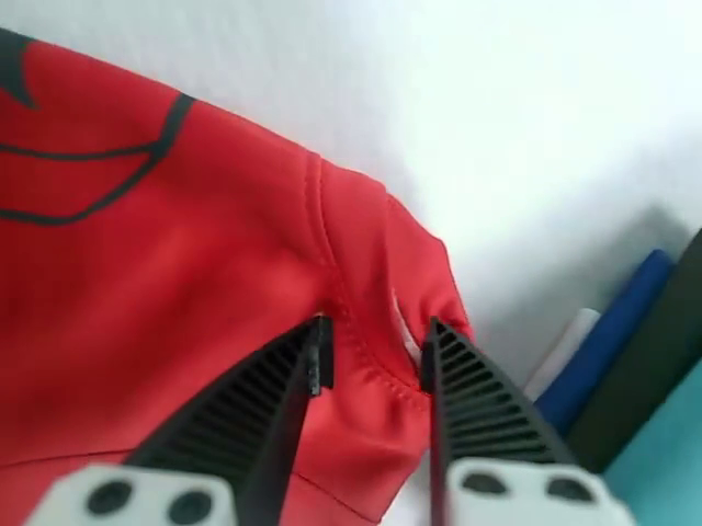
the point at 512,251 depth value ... 159 mm
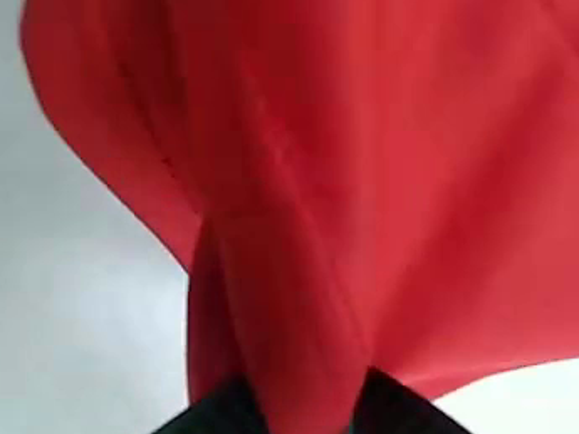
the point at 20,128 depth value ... 156 mm
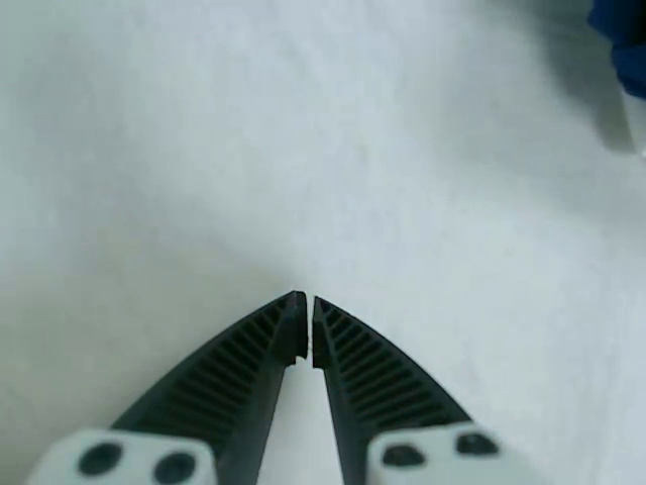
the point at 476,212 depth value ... 144 mm
